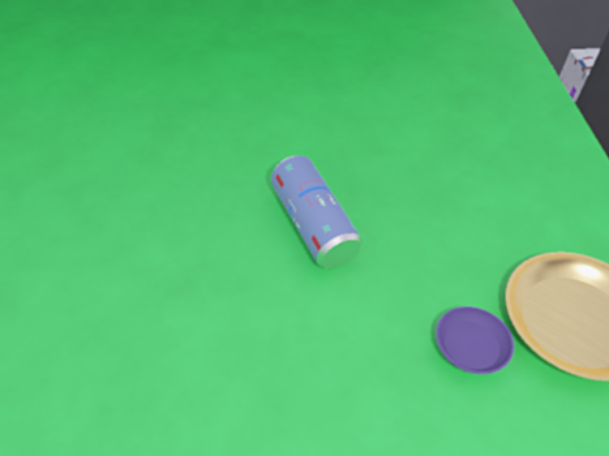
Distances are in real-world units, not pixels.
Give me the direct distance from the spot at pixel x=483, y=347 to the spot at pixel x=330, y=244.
Roughly 178 millimeters.
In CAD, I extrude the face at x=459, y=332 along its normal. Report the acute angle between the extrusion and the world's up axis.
Roughly 0°.
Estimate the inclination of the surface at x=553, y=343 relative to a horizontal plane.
Roughly 0°.
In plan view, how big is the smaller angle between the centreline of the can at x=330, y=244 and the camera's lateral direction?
Roughly 66°.
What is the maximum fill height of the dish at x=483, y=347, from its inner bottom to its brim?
Roughly 11 millimeters.
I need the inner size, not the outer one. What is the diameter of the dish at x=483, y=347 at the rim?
Roughly 69 millimeters.
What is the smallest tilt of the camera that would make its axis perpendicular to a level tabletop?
Roughly 40°.
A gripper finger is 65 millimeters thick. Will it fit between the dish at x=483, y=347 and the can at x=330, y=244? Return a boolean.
True
